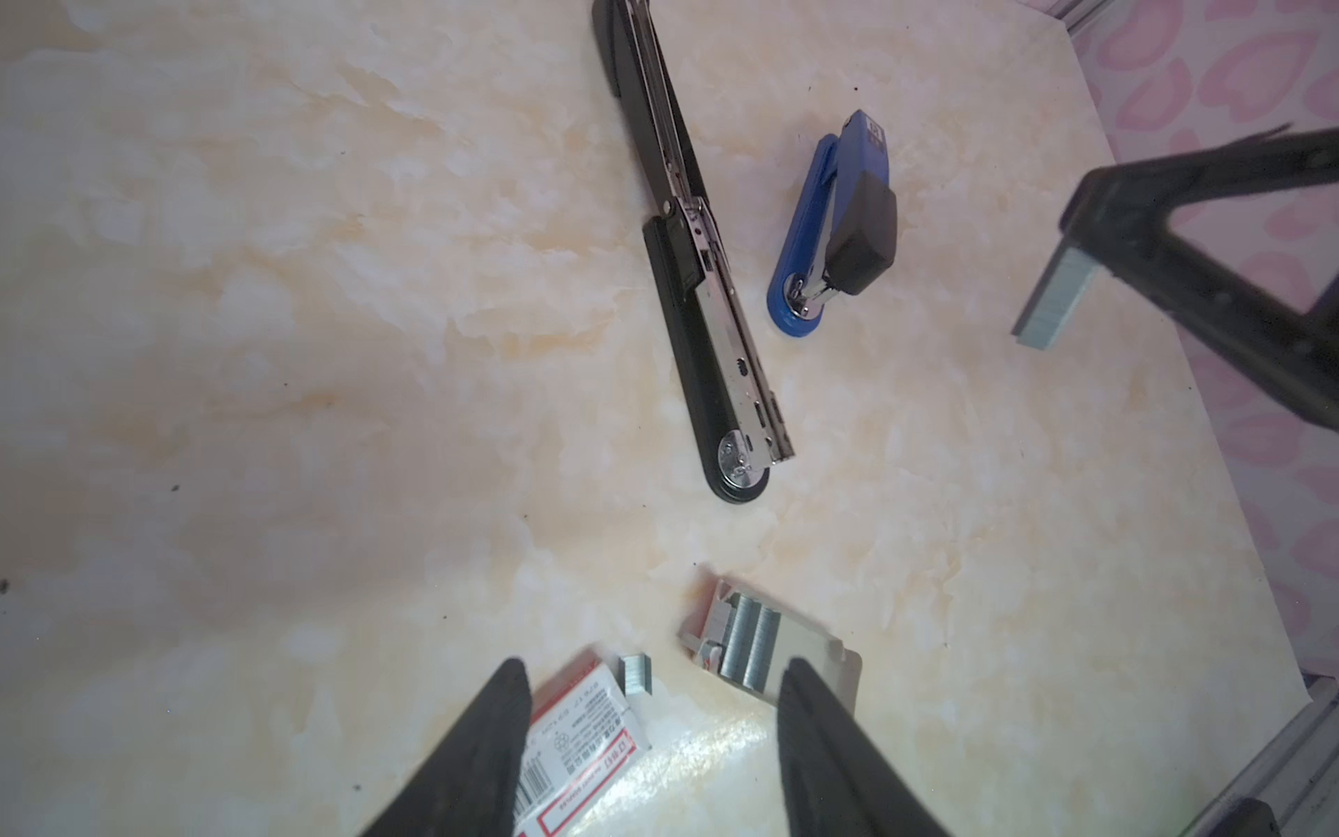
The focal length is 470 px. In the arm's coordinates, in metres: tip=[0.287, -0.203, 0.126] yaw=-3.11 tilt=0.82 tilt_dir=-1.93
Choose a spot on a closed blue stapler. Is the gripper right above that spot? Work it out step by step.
Closed blue stapler: pixel (834, 232)
Spot straight below the gripper: (540, 620)
Gap right in the picture ≈ 0.136 m
Gap up in the picture ≈ 0.182 m
Picture right, in the arm's axes = (cos(yaw), sin(yaw)) = (cos(-3.11), sin(-3.11)) = (-1.000, -0.032)
Picture up, in the arm's axes = (-sin(yaw), cos(yaw)) = (0.032, -1.000)
Move = gap right × picture right + gap up × picture up = 0.136 × (-1.000, -0.032) + 0.182 × (0.032, -1.000) = (-0.130, -0.186) m
Target = tip + move = (0.287, -0.203) + (-0.130, -0.186) = (0.157, -0.389) m
Distance to move = √((-0.130)² + (-0.186)²) = 0.227 m
Lined up (within 0.02 m)? 0.227 ≥ 0.02, so no
